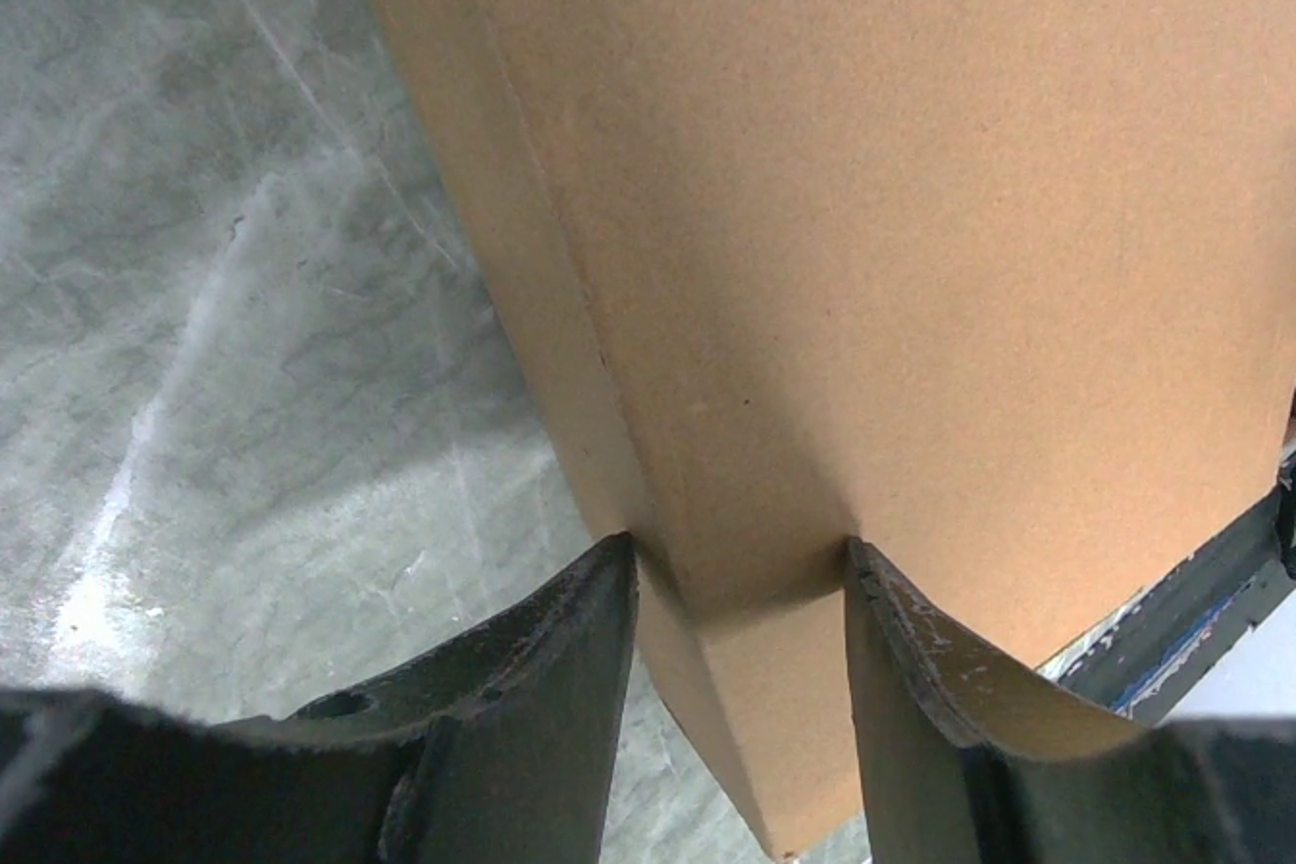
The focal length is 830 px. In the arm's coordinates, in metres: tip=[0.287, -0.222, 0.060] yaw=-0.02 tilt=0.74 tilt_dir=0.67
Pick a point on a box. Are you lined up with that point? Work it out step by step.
Box: at (898, 235)
Where the gripper would land if lowered vertically: (739, 554)
Offset right in the image ≈ 0.021 m
Offset up in the image ≈ 0.056 m
Image right, in the arm's axes = (cos(yaw), sin(yaw)) = (cos(-0.02), sin(-0.02)) = (1.000, -0.020)
Image up, in the arm's axes = (-sin(yaw), cos(yaw)) = (0.020, 1.000)
Move = offset right · image right + offset up · image up = 0.021 · (1.000, -0.020) + 0.056 · (0.020, 1.000) = (0.022, 0.056) m
Target = tip + move = (0.287, -0.222) + (0.022, 0.056) = (0.309, -0.166) m
Length of the move = √(0.022² + 0.056²) = 0.060 m
Lined up (within 0.02 m)? 0.060 ≥ 0.02, so no
